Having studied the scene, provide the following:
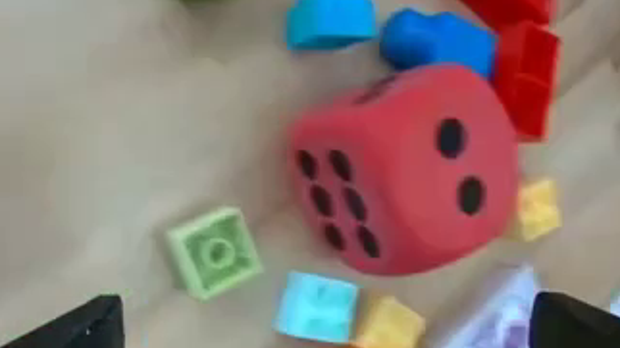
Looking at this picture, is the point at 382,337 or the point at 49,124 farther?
the point at 382,337

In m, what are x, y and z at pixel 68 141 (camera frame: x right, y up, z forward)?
(-0.106, 0.014, 0.268)

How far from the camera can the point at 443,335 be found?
0.359 meters

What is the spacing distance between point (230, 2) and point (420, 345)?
0.707 ft

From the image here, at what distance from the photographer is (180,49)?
0.968 ft

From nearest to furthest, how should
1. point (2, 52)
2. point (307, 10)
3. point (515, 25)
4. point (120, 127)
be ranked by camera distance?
point (2, 52) → point (120, 127) → point (307, 10) → point (515, 25)

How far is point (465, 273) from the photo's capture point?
1.261 ft

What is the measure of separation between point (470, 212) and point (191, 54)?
0.148 metres

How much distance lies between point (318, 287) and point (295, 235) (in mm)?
32

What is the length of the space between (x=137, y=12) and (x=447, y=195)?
0.161m

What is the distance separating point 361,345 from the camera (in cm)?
32.4

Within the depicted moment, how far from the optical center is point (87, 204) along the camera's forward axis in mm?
272

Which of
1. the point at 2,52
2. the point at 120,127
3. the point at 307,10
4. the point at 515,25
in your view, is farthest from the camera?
the point at 515,25

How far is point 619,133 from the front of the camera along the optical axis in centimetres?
46.0

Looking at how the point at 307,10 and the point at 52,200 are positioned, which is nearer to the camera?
the point at 52,200

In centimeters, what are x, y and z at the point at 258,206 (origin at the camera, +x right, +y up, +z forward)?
(-2.6, -1.7, 31.5)

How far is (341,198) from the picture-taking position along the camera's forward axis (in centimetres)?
28.6

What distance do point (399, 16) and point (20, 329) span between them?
9.50 inches

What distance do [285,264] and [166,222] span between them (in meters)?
0.068

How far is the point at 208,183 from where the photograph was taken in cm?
30.1

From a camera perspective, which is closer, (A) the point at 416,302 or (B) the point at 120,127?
(B) the point at 120,127

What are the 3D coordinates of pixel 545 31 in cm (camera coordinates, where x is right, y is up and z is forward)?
(13.3, 8.0, 36.5)

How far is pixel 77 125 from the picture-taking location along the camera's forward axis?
271 millimetres
